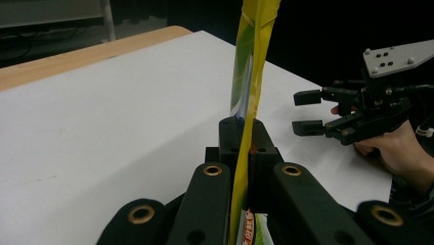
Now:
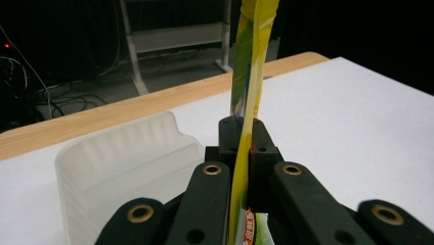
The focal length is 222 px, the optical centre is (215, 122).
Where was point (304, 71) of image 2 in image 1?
[159, 47]
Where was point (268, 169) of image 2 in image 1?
on the gripper
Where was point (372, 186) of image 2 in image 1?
hidden
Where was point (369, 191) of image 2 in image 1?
hidden
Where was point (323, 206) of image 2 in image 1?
on the gripper
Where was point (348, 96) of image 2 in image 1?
[201, 72]
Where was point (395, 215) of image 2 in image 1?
on the gripper
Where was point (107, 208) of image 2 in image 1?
out of view
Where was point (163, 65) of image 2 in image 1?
[27, 48]
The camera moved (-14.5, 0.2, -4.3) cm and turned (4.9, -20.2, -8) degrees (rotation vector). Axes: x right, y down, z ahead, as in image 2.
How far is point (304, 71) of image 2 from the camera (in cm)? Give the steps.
In image 1: (159, 47)
Lens distortion: small
With the camera's turn undone = (159, 47) rotated by (-4.9, 20.2, 8) degrees = (248, 67)
Shift in x = 248 - 304 = -56 px
Pixels from centre = 248 - 215 = 33 px
Depth = (focal length * move right - pixels from centre * move ahead) / shift = (222 * (-14.5) - 33 * (-4.3)) / (-56) = (-3219 - (-141.9)) / (-56) = -3077.1 / (-56) = 54.9 cm
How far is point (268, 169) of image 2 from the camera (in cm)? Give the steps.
In image 1: it moves with the camera, so can't triangulate
Depth ~ 8.0 cm
